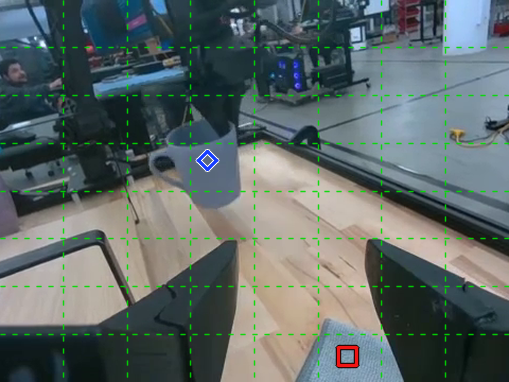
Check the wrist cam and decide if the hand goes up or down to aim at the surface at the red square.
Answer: Should be down.
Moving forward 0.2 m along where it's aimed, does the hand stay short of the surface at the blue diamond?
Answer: yes
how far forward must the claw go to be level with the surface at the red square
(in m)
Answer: Still 0.096 m.
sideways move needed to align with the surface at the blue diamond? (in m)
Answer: Maybe 0.088 m to the left.
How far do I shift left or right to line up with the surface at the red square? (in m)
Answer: For the surface at the red square: 0.046 m to the right.
